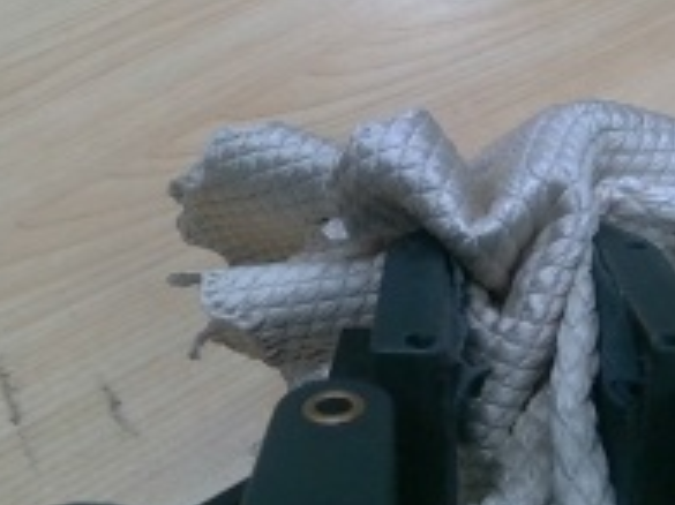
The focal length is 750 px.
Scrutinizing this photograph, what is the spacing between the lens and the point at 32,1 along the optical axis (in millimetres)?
257

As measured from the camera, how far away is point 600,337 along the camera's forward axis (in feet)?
0.274

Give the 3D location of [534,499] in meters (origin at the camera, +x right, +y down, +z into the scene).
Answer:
(0.021, 0.027, 0.079)

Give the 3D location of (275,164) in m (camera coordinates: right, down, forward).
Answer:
(-0.009, -0.013, 0.113)

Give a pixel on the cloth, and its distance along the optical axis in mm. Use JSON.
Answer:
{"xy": [538, 247], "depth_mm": 91}

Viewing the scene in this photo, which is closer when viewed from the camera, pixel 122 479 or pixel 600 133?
pixel 600 133

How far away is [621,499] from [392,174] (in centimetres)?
4.7

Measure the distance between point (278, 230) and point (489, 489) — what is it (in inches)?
2.28

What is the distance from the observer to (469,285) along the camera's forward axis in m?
0.093

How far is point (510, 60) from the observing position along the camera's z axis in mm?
226

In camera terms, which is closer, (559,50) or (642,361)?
(642,361)

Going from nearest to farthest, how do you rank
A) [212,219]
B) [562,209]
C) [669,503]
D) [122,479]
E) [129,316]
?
[669,503], [562,209], [212,219], [122,479], [129,316]

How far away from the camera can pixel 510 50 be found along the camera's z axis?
0.747ft

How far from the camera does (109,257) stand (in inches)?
8.05

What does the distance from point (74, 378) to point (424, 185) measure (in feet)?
0.412

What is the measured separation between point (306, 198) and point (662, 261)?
0.054 metres

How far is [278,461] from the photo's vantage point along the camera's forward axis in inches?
2.49

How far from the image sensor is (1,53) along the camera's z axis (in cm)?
24.6
